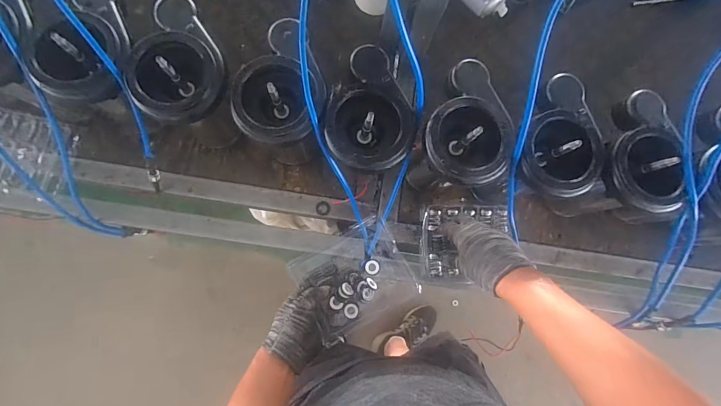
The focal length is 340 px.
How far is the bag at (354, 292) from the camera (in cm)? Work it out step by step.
Endpoints: (318, 328), (415, 274)
Real size ~ 18.4 cm
Size in pixels = sqrt((415 - 318)**2 + (328 - 274)**2) = 111 px
Distance = focal length * real size / size in pixels = 340 * 18.4 / 111 = 56.4 cm
